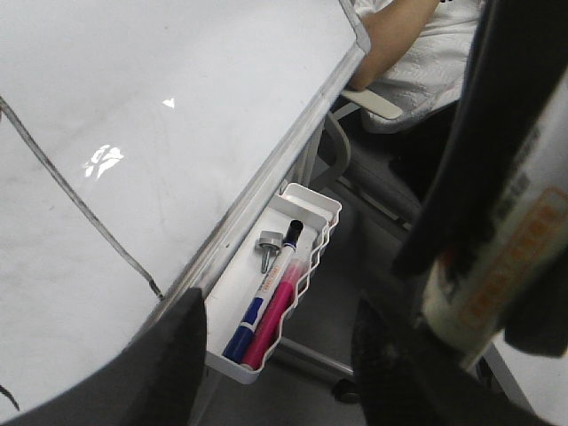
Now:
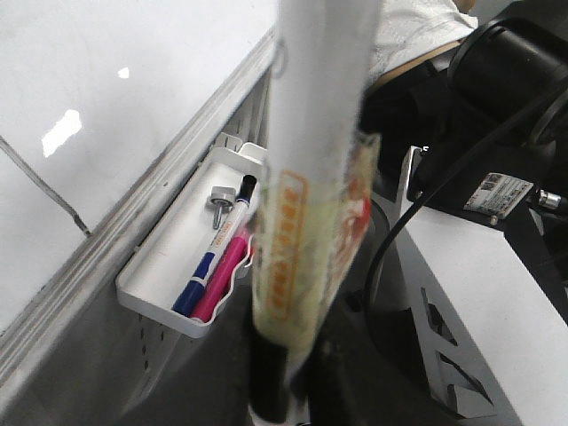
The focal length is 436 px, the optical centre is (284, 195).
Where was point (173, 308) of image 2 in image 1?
[223, 354]
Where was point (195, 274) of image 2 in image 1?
[244, 319]
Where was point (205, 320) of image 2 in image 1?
[255, 367]
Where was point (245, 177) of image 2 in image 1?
[292, 221]
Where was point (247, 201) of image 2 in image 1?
[293, 245]
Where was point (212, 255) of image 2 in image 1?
[260, 300]
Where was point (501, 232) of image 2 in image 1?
hidden
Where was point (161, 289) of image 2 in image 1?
[212, 334]
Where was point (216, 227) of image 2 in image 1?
[264, 271]
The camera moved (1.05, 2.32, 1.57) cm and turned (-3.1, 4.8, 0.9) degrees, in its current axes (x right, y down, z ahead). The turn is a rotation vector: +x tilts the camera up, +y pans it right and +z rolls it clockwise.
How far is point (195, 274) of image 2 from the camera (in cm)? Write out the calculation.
Match in image 1: (244, 319)
Lens distortion: small
Corrected for the turn = (244, 319) rotated by (3.1, -4.8, -0.9) degrees = (209, 296)
Shift in y = 296 - 274 = 22 px
Pixels from centre = 296 - 195 = 101 px
Depth = (focal length * move down - pixels from centre * move ahead) / shift = (436 * 2.32 - 101 * 1.57) / 22 = (1011.52 - 158.57) / 22 = 852.95 / 22 = 38.8 cm
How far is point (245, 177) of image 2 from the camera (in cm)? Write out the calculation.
Match in image 1: (292, 221)
Lens distortion: small
Corrected for the turn = (292, 221) rotated by (3.1, -4.8, -0.9) degrees = (256, 198)
Shift in y = 198 - 177 = 21 px
Pixels from centre = 198 - 195 = 3 px
Depth = (focal length * move down - pixels from centre * move ahead) / shift = (436 * 2.32 - 3 * 1.57) / 21 = (1011.52 - 4.71) / 21 = 1006.81 / 21 = 47.9 cm
